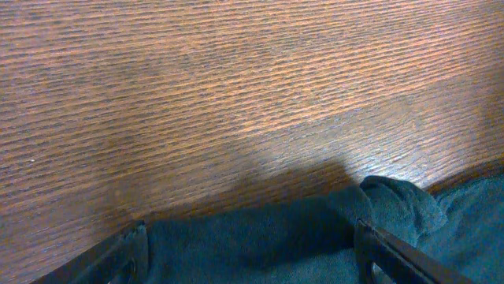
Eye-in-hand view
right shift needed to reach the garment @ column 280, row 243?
yes
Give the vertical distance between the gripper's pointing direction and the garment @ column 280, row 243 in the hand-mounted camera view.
down by 8 millimetres
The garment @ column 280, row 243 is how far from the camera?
about 102 millimetres
